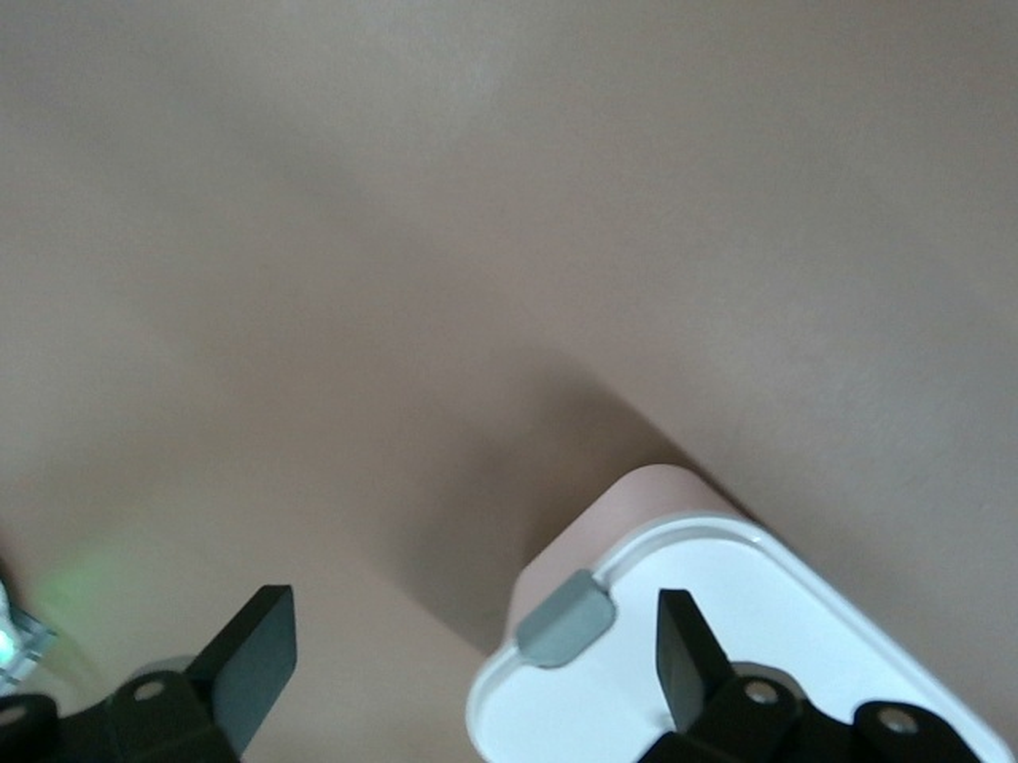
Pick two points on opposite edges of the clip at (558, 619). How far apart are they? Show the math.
Real size ≈ 3.6 cm
Edge pixels: (542, 601), (584, 649)
Apparent size = √((584 − 542)² + (649 − 601)²) = 64 px
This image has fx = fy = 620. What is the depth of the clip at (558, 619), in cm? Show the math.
Distance = focal length × real size ÷ apparent size = 620 × 3.6 ÷ 64 = 34.9 cm
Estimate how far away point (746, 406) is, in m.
0.481
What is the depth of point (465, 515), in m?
0.519
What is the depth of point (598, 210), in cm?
44.3
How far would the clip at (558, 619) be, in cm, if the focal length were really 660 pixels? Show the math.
Distance = focal length × real size ÷ apparent size = 660 × 3.6 ÷ 64 = 37.1 cm
